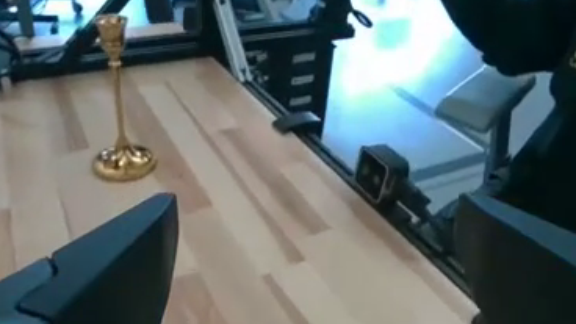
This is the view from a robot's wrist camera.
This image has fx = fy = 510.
The point at (420, 57) lies at roughly 3372mm from the camera.
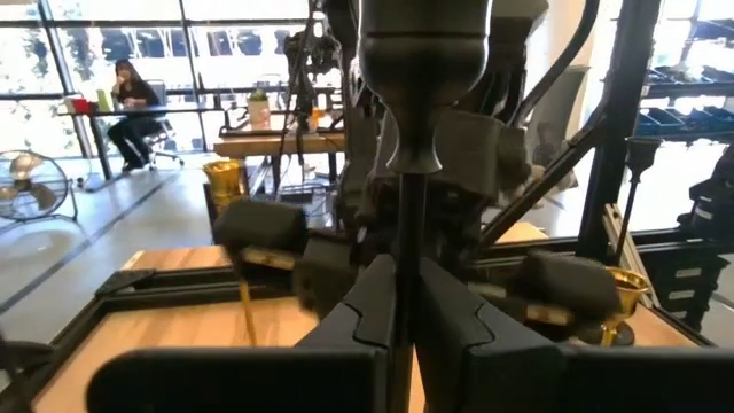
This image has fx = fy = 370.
The point at (126, 132) lies at roughly 3745mm from the camera.
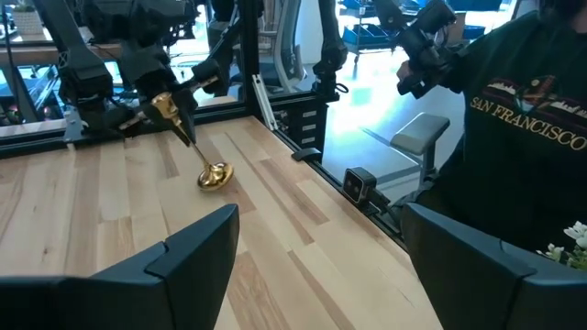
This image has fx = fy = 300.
The point at (107, 140) lies at roughly 685mm from the camera.
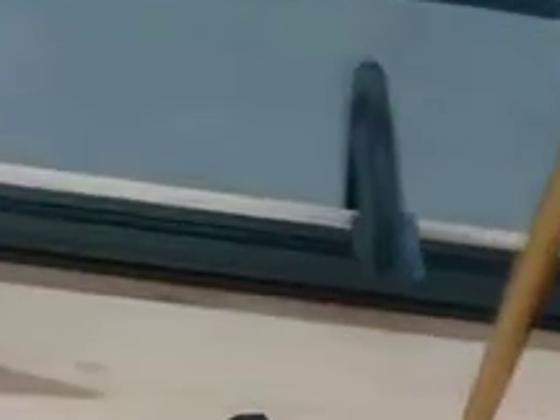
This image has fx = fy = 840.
The point at (467, 159) lies at roughly 1496mm from the camera.
